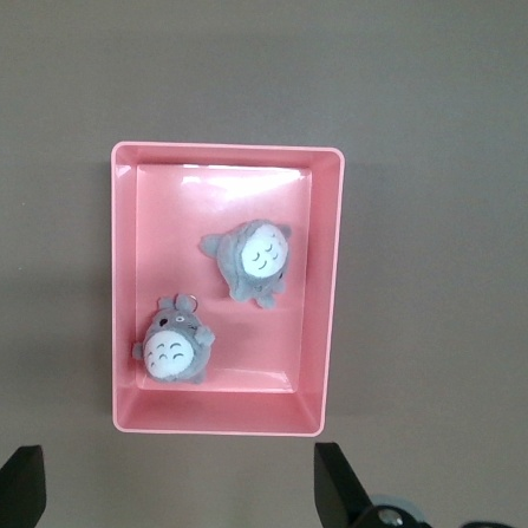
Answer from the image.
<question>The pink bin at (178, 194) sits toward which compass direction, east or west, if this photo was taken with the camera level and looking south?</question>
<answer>east</answer>
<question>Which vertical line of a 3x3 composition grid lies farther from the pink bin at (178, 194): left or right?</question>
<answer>right</answer>
